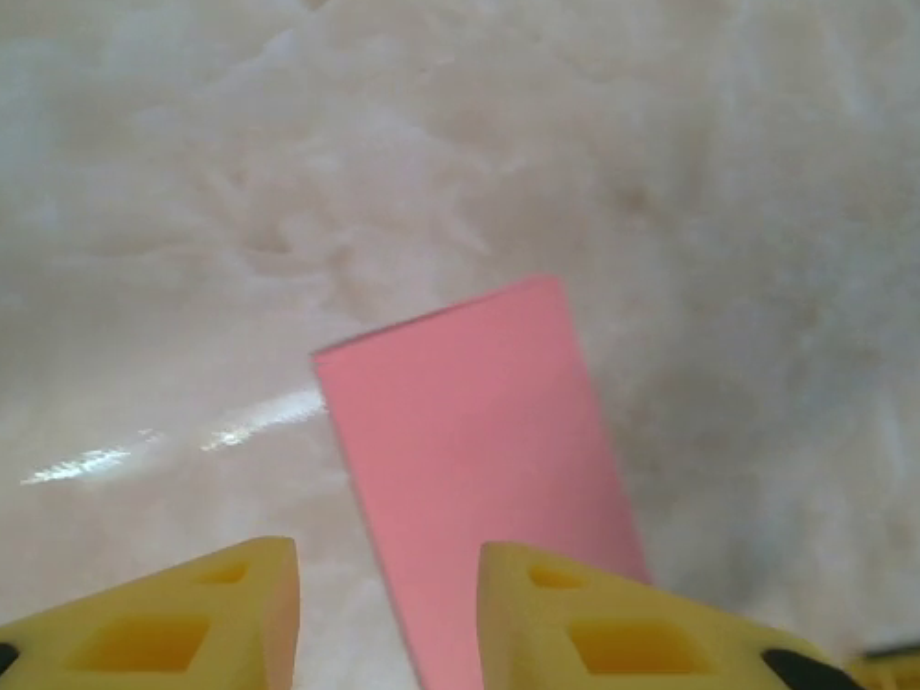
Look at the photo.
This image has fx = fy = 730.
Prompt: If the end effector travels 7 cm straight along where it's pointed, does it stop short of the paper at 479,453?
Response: Yes

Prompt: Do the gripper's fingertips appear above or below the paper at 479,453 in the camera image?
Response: Below

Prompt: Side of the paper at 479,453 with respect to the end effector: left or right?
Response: Right

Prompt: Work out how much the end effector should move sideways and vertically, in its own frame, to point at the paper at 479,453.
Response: Right: 2.7 cm, then down: 6.1 cm

